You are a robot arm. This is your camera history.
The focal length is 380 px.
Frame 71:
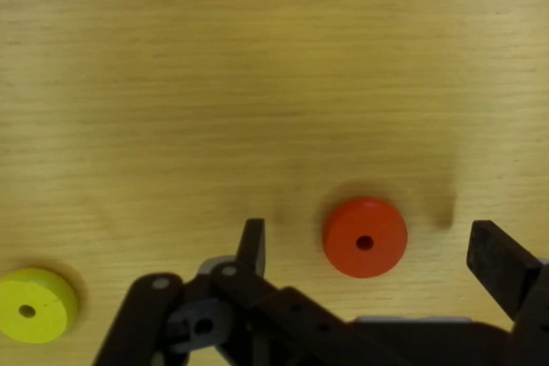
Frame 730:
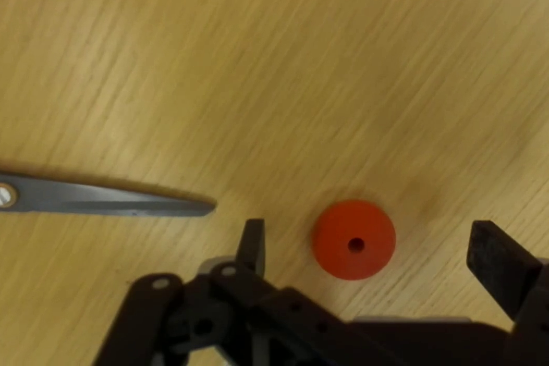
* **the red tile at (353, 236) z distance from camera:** 16.5 cm
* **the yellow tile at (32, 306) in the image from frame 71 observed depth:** 17.5 cm
